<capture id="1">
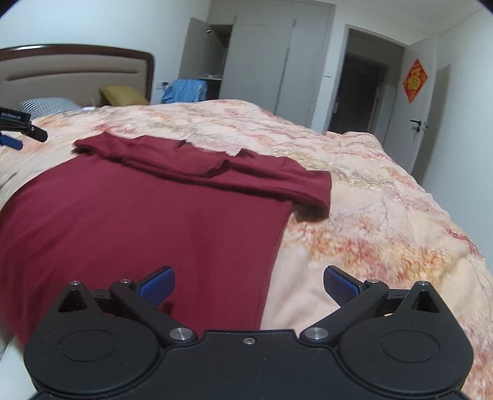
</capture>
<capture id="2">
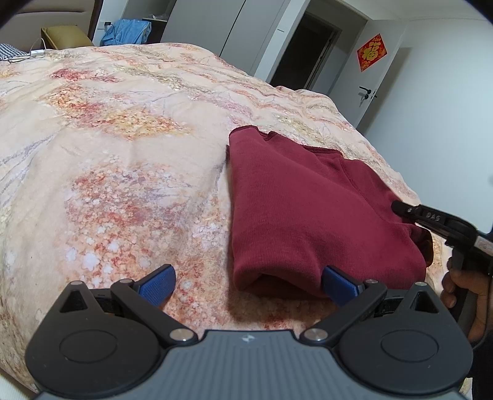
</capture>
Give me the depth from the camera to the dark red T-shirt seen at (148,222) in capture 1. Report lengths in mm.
~227 millimeters
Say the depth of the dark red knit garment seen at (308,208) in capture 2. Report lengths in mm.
~174 millimeters
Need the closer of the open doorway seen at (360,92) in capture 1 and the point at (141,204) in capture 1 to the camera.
The point at (141,204) in capture 1
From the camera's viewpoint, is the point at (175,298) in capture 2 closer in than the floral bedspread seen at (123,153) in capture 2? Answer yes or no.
Yes
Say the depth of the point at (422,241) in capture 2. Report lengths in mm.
~226 millimeters
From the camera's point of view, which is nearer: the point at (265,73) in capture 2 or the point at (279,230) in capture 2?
The point at (279,230) in capture 2
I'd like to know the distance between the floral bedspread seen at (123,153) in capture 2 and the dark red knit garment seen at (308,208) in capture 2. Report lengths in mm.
~191 millimeters
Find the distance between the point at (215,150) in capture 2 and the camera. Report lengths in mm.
~297 millimeters
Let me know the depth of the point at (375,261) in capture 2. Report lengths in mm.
~168 millimeters
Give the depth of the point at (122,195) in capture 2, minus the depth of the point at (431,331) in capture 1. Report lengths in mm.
122 millimeters
